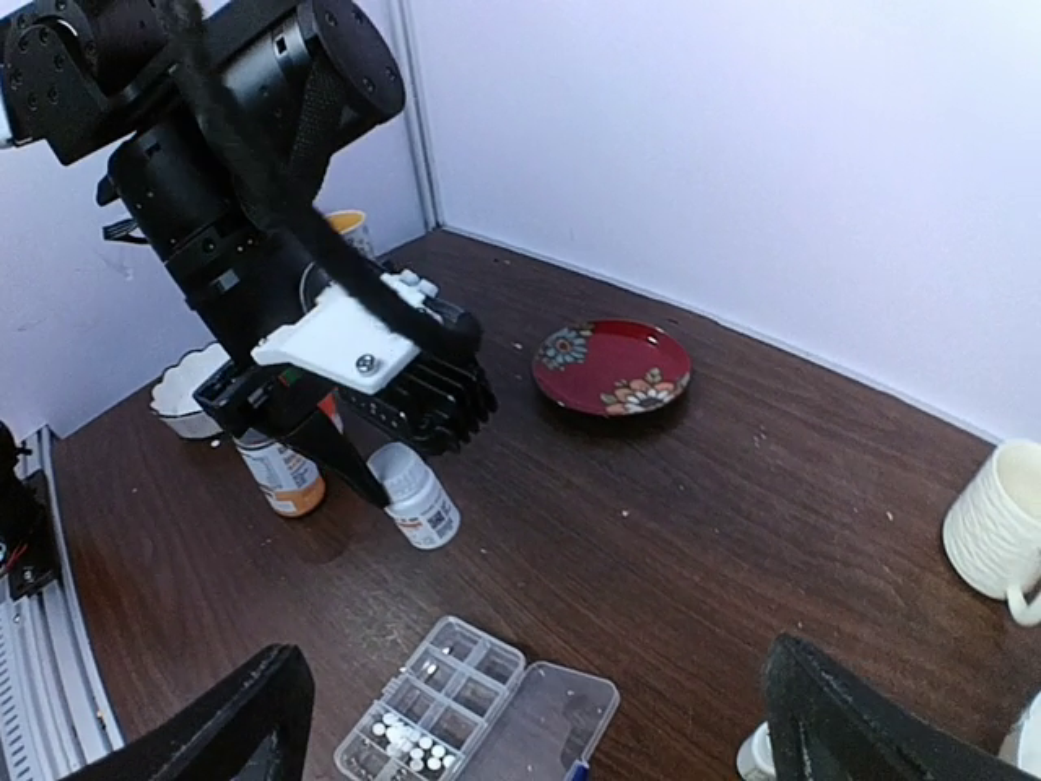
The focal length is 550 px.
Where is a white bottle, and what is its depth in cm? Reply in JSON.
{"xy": [420, 508], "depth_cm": 27.5}
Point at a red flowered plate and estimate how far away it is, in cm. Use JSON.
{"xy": [602, 366], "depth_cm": 55.6}
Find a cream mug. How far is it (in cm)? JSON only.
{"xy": [993, 527], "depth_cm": 28.9}
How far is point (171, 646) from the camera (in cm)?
33.7
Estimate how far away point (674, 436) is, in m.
0.481
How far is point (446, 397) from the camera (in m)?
0.166
